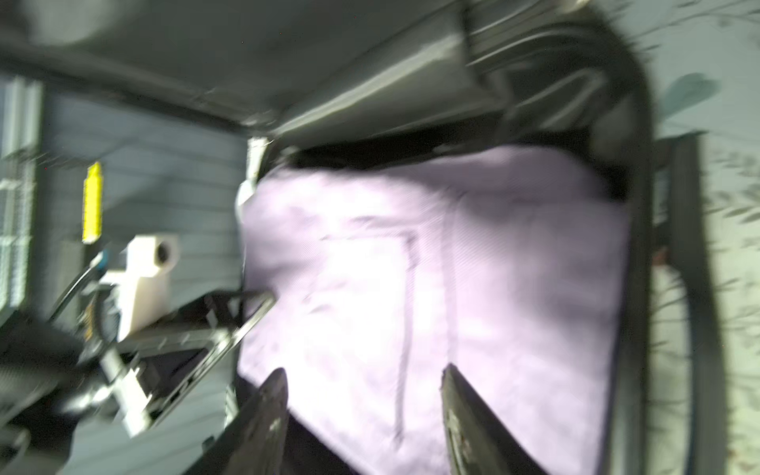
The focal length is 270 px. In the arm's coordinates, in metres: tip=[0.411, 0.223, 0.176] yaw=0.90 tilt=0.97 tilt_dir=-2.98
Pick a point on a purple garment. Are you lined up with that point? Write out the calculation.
Purple garment: pixel (460, 259)
Going straight down, the gripper lands at: (460, 343)
Offset right in the picture ≈ 0.008 m
Offset up in the picture ≈ 0.042 m
Picture right, in the arm's axes = (cos(yaw), sin(yaw)) = (cos(0.90), sin(0.90)) = (0.622, 0.783)
Picture up, in the arm's axes = (-sin(yaw), cos(yaw)) = (-0.783, 0.622)
Move = offset right × picture right + offset up × picture up = 0.008 × (0.622, 0.783) + 0.042 × (-0.783, 0.622) = (-0.028, 0.032) m
Target = tip + move = (0.411, 0.223) + (-0.028, 0.032) = (0.383, 0.255) m
Length of the move = √((-0.028)² + 0.032²) = 0.043 m
Lined up (within 0.02 m)? 0.043 ≥ 0.02, so no
